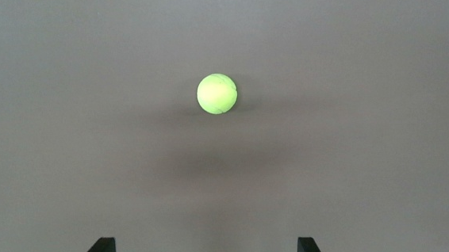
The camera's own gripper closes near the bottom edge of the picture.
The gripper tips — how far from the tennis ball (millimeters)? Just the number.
340

